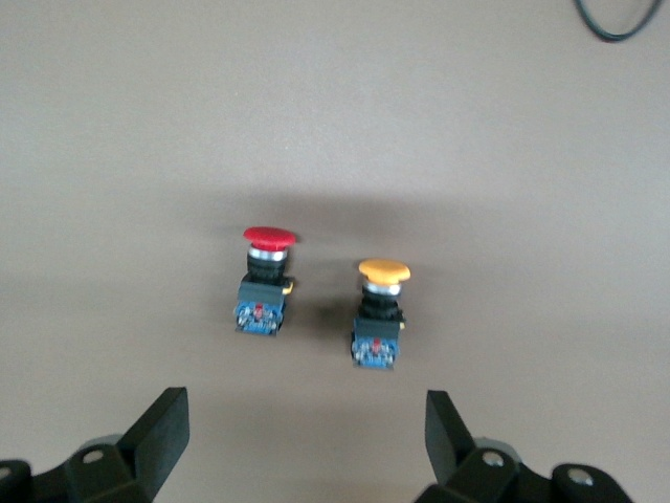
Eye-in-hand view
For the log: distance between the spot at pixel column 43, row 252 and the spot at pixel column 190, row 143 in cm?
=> Roughly 15.1 centimetres.
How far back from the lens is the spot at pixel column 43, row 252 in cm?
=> About 32.5 centimetres.
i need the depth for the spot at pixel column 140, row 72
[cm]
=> 30.0 centimetres from the camera.
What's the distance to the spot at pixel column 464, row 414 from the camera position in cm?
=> It's roughly 35.4 centimetres from the lens.
